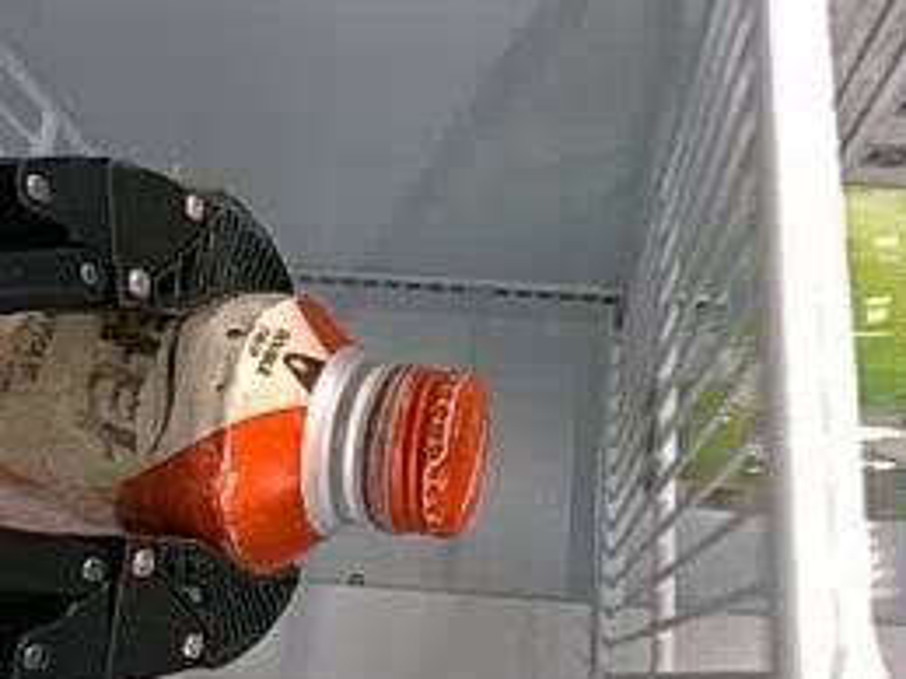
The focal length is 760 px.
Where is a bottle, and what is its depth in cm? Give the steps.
Pixel: (211, 428)
Edge pixels: (192, 316), (192, 537)
Apparent span = 537 - 316 = 221 px
Real span ~ 4.1 cm
Distance from the camera = focal length * real span / apparent span = 760 * 4.1 / 221 = 14.1 cm
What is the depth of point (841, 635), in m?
0.12
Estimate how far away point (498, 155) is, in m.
0.36
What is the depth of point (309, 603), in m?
0.45
